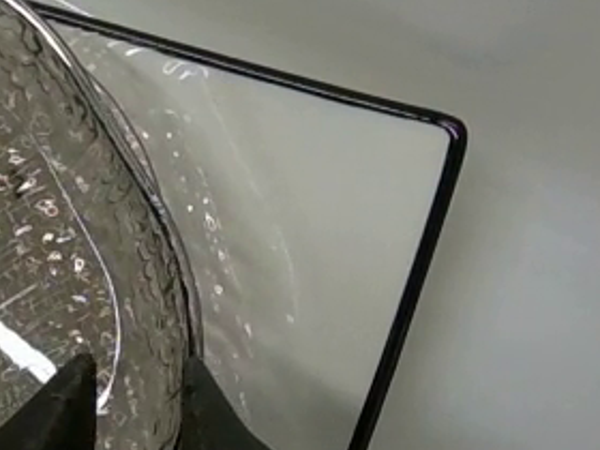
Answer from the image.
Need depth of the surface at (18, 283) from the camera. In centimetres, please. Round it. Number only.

18

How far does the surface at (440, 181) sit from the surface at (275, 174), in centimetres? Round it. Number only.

3

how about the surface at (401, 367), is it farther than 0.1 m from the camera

Yes

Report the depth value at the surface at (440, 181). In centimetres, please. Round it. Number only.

17

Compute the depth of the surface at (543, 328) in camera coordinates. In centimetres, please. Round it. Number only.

18

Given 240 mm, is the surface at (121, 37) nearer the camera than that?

Yes

